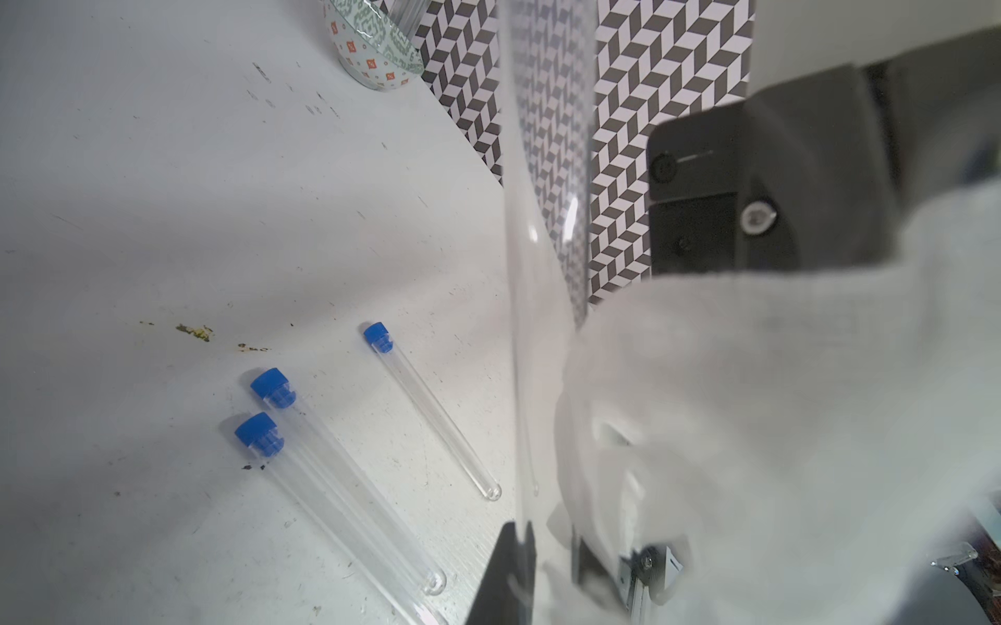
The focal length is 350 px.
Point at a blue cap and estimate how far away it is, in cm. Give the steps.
Position in the image: (258, 430)
Opposite edges: (247, 419), (276, 453)
Size in pixels = sqrt((276 - 247)**2 + (453 - 419)**2) = 45 px
Physical size ~ 2.3 cm
Depth = focal length * physical size / size in pixels = 350 * 2.3 / 45 = 17.9 cm
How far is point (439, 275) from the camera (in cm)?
37.3
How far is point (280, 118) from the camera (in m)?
0.320
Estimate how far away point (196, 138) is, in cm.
25.3
